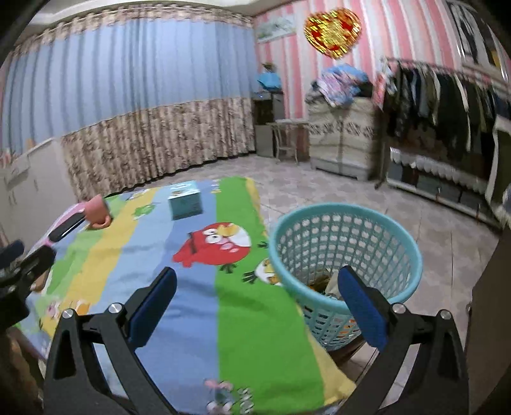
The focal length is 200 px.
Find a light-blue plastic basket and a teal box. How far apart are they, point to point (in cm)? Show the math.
Light-blue plastic basket: pixel (316, 239), depth ≈ 39.8 cm
Teal box: pixel (185, 203), depth ≈ 40.6 cm
Gap in the image plane ≈ 29.0 cm
Depth gap = 40.6 - 39.8 = 0.8 cm
Distance = √(gap in the image plane² + depth gap²) = √(29.0² + 0.8²) = 29.0 cm
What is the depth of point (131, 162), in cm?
201.9
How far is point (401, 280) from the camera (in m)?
0.241
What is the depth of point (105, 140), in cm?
169.2
